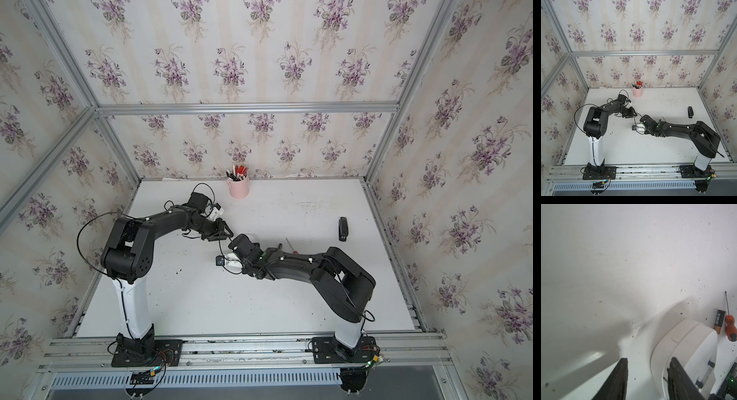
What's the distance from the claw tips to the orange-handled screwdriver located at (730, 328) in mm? Distance from the claw tips to the orange-handled screwdriver located at (730, 328) is estimated at 286mm.
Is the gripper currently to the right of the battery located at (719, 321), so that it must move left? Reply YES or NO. NO
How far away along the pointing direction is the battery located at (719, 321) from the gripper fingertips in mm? Along the tool axis, the battery located at (719, 321) sits beyond the tool tip by 126mm.
